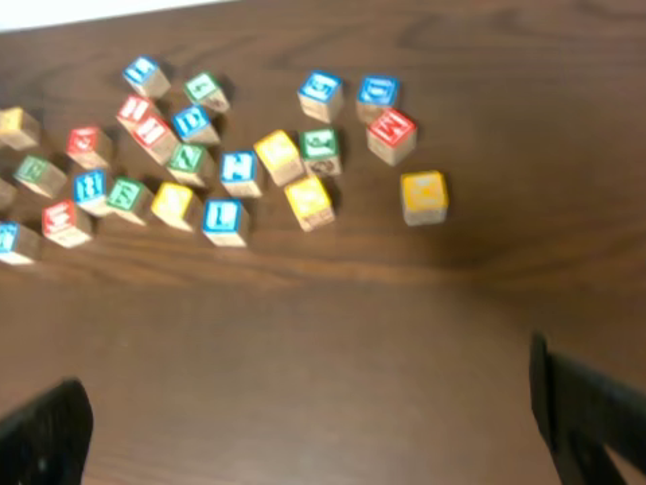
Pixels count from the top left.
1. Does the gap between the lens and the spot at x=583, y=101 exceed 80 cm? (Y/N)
N
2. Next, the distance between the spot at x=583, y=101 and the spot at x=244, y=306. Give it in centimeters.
approximately 34.5 cm
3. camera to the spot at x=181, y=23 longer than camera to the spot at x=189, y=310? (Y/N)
Y
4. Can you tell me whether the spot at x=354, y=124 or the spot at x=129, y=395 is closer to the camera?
the spot at x=129, y=395
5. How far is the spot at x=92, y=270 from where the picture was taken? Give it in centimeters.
approximately 40.2 cm
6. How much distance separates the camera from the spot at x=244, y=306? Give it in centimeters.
approximately 36.6 cm
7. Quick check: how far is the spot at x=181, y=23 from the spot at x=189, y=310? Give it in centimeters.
approximately 35.3 cm
